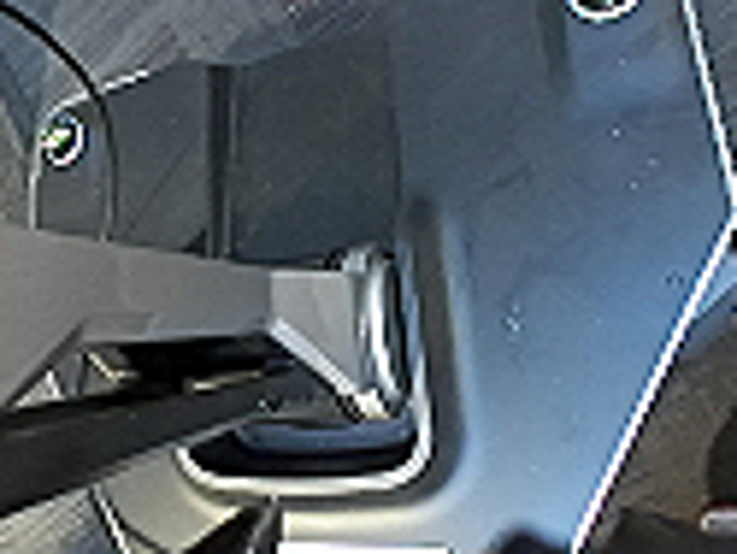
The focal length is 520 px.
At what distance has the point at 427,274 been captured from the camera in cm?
38.9

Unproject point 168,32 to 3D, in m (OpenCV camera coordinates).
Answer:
(-0.324, -0.396, 0.826)

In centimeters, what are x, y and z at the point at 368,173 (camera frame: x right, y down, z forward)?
(0.0, -8.9, 44.5)

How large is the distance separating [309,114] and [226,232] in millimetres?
138

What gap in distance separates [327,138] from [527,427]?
0.984 ft

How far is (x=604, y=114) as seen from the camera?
37.4cm

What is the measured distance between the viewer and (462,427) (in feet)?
1.148

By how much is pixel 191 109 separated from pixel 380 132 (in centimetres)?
20.7

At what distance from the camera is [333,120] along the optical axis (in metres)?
0.477

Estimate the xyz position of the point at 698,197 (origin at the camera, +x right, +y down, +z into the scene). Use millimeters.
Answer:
(219, -53, 346)

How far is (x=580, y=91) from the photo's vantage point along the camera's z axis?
1.252 feet

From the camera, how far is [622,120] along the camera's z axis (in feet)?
1.212

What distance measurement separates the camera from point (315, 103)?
0.492 metres

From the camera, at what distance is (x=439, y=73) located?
42.6 cm

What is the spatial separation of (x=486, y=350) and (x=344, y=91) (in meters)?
0.274

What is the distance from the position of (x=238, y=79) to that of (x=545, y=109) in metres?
0.322

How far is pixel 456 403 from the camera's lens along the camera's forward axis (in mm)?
356

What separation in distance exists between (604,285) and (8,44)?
1.105 metres
